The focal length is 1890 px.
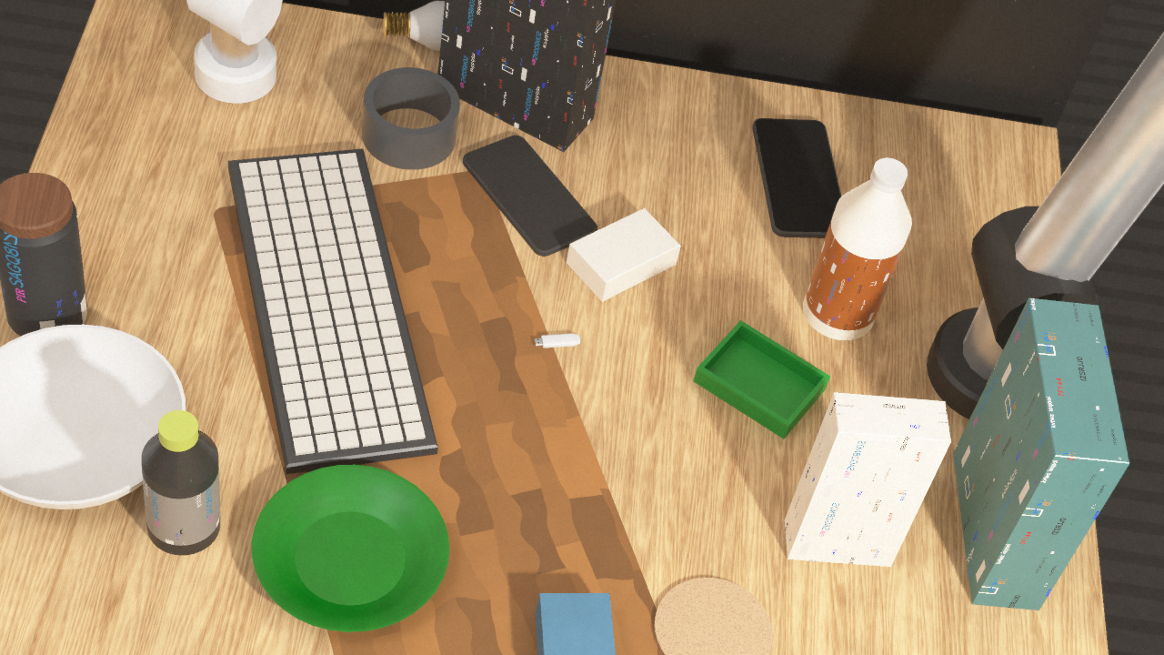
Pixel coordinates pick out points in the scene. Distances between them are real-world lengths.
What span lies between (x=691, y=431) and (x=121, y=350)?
0.501 m

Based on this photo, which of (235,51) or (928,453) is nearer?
(928,453)

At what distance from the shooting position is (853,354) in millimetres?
1764

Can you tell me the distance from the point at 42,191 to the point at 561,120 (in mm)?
523

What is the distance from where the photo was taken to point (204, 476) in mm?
1469

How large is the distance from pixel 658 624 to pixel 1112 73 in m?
2.067

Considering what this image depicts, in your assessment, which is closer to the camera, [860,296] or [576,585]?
[576,585]

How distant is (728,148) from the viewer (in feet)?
6.282

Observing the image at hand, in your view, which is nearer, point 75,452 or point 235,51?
point 75,452

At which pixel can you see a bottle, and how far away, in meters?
[859,255], 1.683 meters

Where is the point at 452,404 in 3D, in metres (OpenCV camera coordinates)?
(-0.114, 0.068, 1.667)

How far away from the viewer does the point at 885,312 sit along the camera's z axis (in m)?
1.802

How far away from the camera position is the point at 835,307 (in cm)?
174.2

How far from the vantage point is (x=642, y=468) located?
165.1 cm

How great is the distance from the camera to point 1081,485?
146.6cm

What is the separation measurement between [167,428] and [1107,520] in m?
1.640

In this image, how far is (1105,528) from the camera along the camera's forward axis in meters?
2.673

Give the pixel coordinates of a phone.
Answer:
[529, 195]

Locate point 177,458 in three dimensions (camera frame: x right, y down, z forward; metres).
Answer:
(-0.310, 0.100, 1.453)
